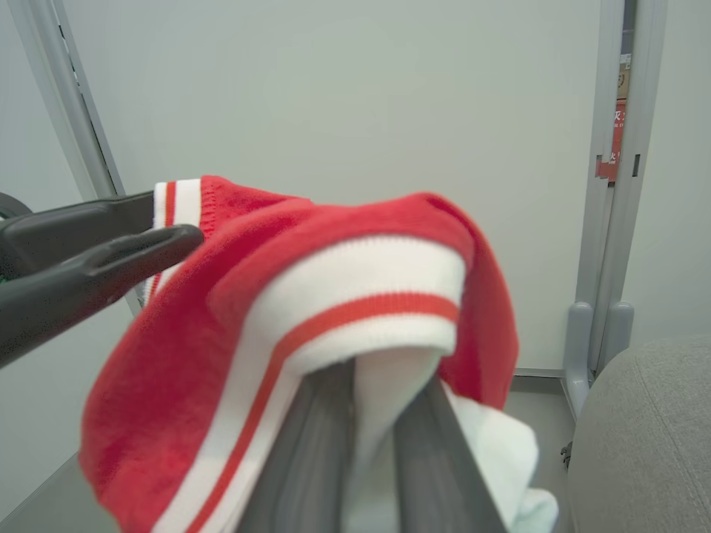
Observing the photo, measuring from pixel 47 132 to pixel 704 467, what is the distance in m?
1.007

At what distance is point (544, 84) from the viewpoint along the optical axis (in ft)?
1.818

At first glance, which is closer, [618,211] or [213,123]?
[618,211]

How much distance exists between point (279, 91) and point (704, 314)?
2.814 ft

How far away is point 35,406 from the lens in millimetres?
630

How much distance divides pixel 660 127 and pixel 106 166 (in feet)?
3.516

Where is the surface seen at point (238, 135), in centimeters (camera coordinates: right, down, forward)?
(-23.1, -25.9, 71.3)

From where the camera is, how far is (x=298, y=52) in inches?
24.54

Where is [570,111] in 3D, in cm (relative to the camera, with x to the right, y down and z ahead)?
(33.8, -24.4, 55.9)

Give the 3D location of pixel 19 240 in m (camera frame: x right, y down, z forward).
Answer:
(-0.133, -0.010, 0.140)

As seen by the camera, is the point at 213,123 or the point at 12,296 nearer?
the point at 12,296

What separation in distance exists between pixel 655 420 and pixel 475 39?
1.812ft

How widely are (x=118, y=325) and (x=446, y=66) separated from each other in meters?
0.834

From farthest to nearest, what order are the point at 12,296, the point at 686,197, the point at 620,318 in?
the point at 620,318, the point at 686,197, the point at 12,296

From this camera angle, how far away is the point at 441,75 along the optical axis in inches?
23.05

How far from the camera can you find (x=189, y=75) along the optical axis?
0.687 m

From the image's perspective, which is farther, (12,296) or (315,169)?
(315,169)

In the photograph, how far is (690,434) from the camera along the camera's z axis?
0.285 m

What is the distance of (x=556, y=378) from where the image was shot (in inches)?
31.89

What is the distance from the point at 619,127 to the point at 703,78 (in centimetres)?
12.0

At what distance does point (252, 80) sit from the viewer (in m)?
0.662

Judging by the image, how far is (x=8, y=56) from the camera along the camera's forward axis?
0.604 m

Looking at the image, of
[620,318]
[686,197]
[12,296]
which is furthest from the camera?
[620,318]
